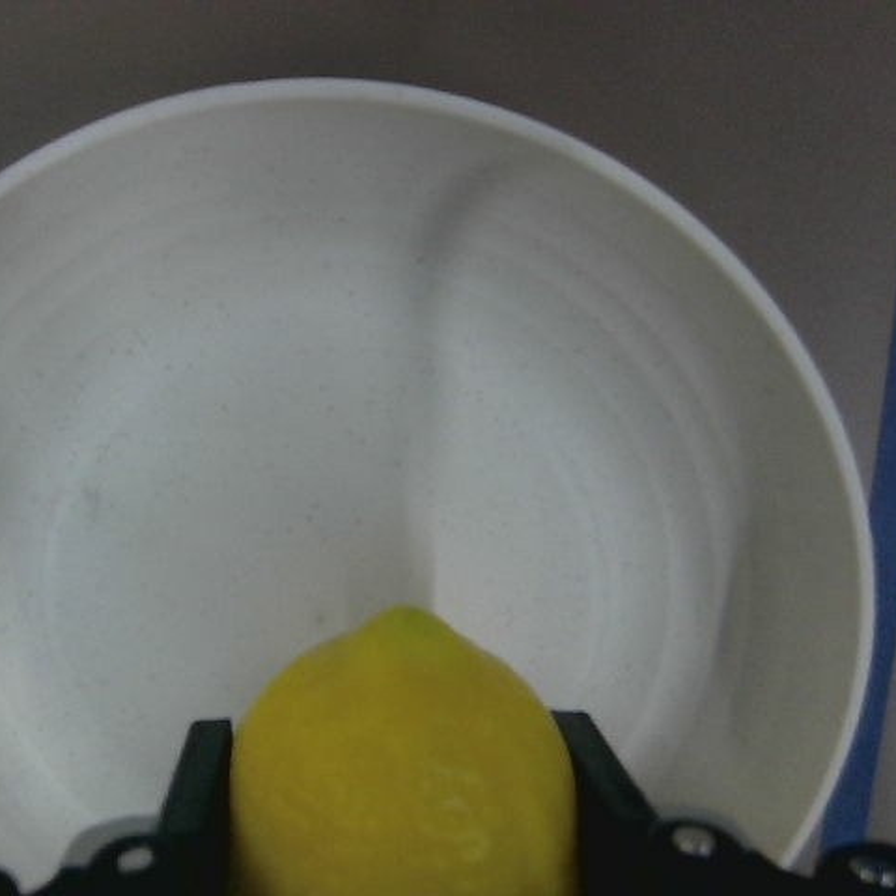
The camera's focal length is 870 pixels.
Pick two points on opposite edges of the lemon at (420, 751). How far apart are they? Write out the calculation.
Actual size ~ 5.2 cm
Edge pixels: (234, 751), (566, 751)
Size in the image = 566 - 234 = 332 px
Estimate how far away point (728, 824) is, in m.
0.170
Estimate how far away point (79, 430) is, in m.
0.173
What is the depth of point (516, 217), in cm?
15.2
